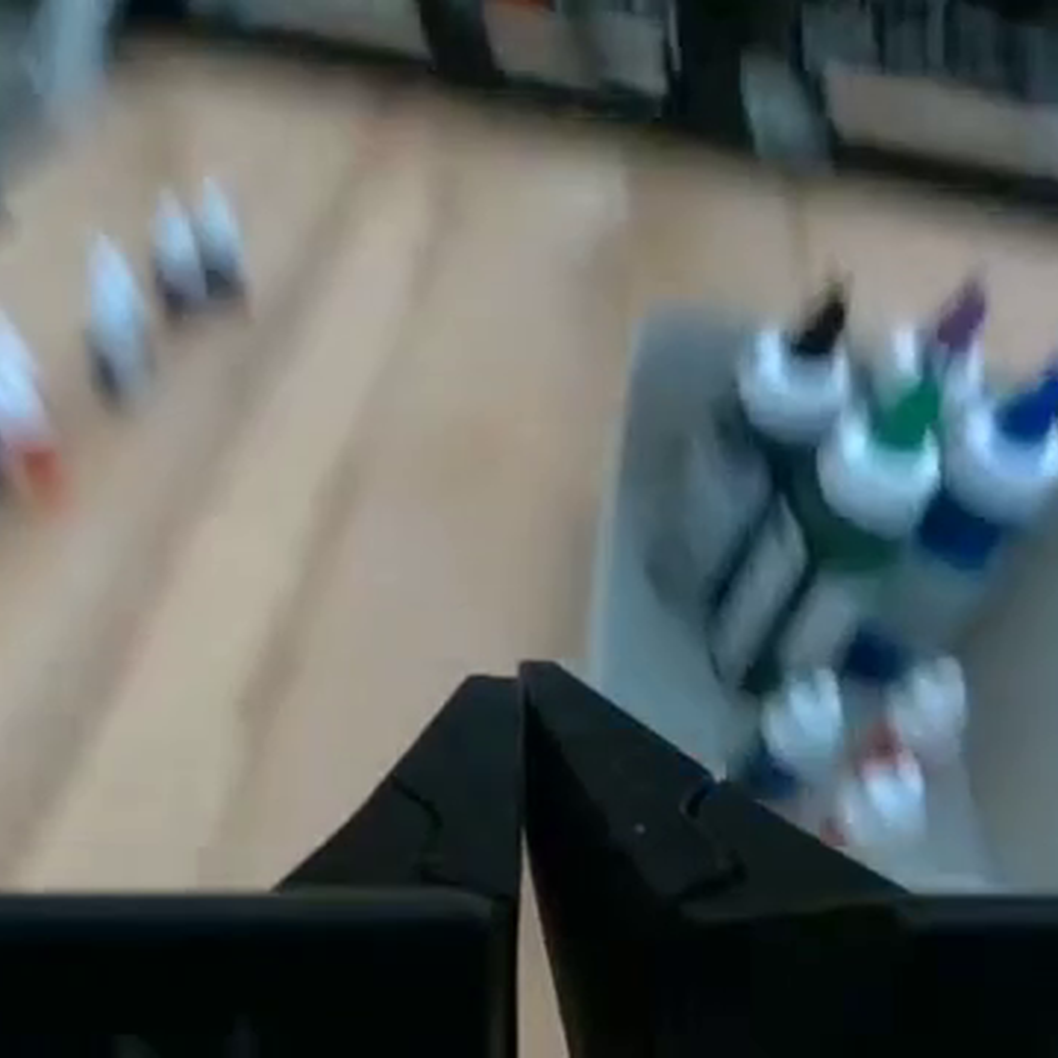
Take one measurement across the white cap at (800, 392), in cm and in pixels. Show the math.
True size ≈ 3.1 cm
Edge pixels: (739, 372), (843, 407)
Size in pixels = √((843 − 739)² + (407 − 372)²) = 110 px
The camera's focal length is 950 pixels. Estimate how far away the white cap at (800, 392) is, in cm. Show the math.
Depth = focal length × true size ÷ size in pixels = 950 × 3.1 ÷ 110 = 26.8 cm
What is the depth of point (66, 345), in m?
0.398
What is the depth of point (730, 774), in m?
0.285
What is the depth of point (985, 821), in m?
0.280
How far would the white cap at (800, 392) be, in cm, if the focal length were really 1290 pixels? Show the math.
Depth = focal length × true size ÷ size in pixels = 1290 × 3.1 ÷ 110 = 36.4 cm
